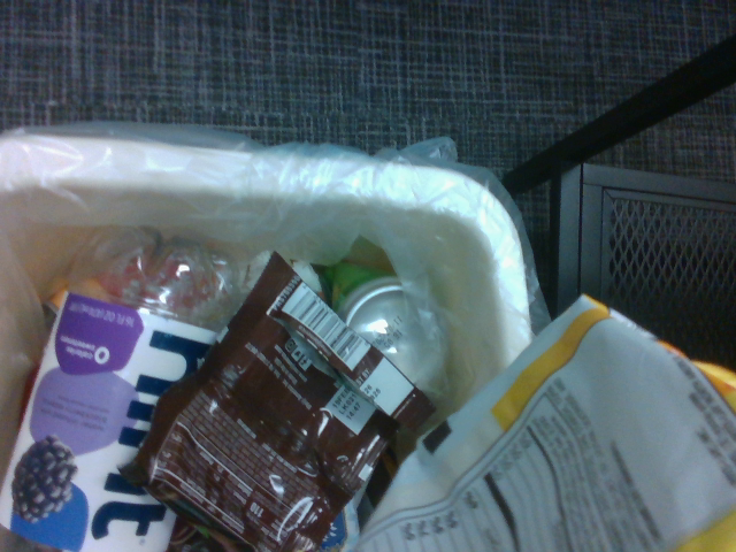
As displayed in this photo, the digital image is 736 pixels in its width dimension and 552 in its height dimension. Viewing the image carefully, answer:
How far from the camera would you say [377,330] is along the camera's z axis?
30.6cm

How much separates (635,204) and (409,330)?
0.369m

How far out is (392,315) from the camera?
12.22 inches

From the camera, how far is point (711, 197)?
625 mm

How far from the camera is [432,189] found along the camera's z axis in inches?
10.87

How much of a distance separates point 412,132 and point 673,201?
0.780ft

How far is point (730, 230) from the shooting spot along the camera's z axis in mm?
626

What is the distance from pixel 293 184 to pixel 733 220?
1.676ft

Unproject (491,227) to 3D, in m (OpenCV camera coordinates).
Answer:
(0.050, -0.020, 0.280)

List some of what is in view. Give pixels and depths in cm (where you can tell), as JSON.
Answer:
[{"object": "can", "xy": [385, 328], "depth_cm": 30.8}, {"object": "brown wrapper", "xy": [270, 431]}, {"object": "purple-and-white bottle", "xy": [92, 460]}, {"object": "chip bag", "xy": [575, 454]}]

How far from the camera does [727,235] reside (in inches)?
24.57

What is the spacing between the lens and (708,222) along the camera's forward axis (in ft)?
2.037

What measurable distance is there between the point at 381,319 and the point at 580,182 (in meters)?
0.347

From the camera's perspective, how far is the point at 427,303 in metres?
0.313

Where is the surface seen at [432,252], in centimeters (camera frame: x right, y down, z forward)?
(2.8, -1.1, 29.7)
